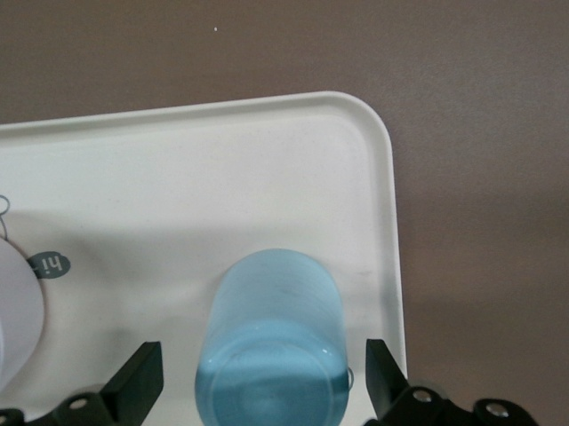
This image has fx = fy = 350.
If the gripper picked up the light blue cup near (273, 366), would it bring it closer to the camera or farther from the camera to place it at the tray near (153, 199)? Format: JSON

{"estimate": "farther"}

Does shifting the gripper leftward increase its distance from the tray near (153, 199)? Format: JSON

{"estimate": false}

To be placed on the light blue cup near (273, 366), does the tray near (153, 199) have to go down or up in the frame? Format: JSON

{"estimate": "down"}

